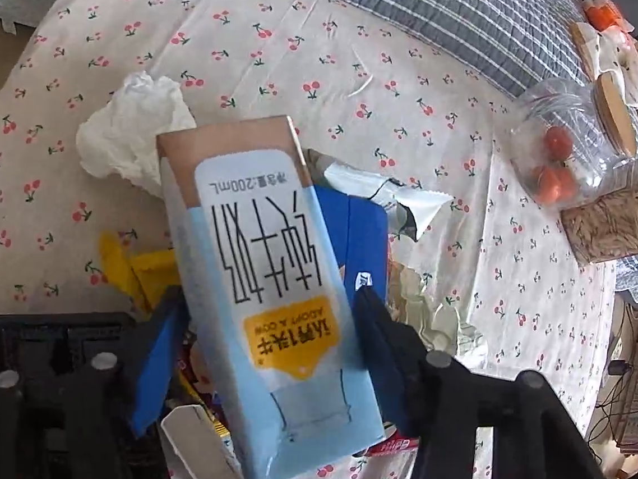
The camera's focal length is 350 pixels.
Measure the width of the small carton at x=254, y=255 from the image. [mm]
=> 47
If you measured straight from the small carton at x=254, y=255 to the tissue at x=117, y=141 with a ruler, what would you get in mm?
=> 145
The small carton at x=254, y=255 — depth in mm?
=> 102
